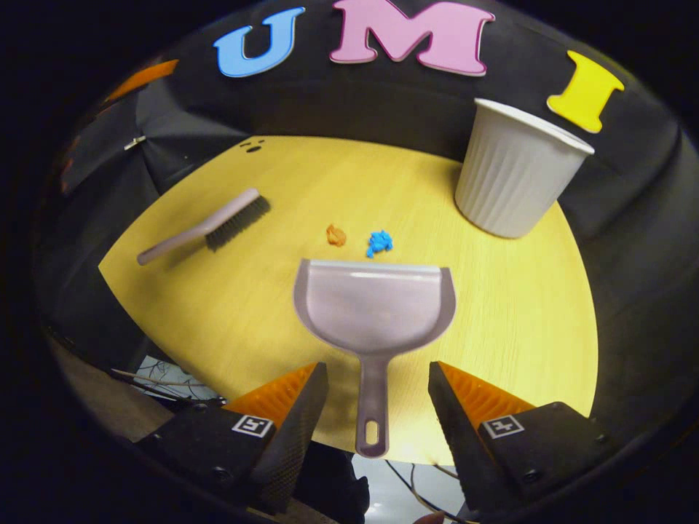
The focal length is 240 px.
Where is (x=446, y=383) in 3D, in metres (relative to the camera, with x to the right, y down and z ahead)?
(0.053, 0.079, 0.106)

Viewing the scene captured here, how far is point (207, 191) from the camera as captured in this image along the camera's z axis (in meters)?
0.50

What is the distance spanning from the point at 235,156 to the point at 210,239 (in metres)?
0.46

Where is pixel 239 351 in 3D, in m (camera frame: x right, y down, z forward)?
(-0.146, 0.128, 0.258)

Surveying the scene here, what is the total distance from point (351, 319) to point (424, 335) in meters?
0.09

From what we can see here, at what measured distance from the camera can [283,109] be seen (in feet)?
1.73

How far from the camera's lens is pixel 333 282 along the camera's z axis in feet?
1.00

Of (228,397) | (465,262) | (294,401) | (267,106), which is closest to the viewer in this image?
(294,401)

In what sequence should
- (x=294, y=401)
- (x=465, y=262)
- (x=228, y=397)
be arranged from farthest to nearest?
(x=465, y=262), (x=228, y=397), (x=294, y=401)

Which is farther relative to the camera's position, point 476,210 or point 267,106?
point 267,106

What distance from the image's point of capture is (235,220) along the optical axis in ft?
1.20

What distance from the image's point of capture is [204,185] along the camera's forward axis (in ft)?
1.72

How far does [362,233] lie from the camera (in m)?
0.38

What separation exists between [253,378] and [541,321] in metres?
0.41

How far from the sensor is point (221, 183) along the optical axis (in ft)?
1.69

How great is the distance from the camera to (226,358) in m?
0.25

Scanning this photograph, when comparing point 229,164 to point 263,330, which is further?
point 229,164

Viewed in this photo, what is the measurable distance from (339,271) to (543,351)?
32.4 cm

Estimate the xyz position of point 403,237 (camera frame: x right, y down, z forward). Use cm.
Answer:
(8.7, -4.6, 37.0)

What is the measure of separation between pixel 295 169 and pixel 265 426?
0.57 meters

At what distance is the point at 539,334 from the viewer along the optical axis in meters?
0.24

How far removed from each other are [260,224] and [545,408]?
0.46 metres

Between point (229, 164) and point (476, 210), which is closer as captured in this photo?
point (476, 210)
